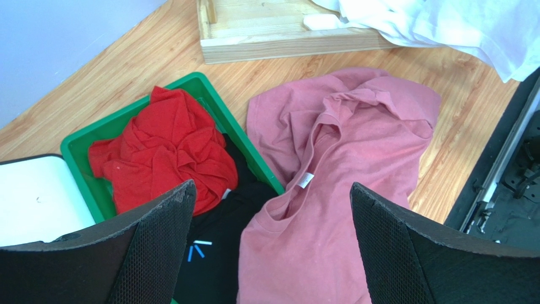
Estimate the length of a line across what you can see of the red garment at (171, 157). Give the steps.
Real size ≈ 19.9 cm
Edges: (116, 208), (213, 120)
Size in the image = √((213 - 116)² + (208 - 120)²) = 131 px
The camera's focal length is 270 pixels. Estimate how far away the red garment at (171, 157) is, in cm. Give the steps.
Depth = focal length · real size / size in the image = 270 · 19.9 / 131 = 41.0 cm
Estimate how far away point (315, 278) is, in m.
0.37
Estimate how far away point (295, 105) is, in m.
0.50
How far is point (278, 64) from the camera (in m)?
0.56
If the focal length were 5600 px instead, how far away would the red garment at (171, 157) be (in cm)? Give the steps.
Depth = focal length · real size / size in the image = 5600 · 19.9 / 131 = 850.7 cm
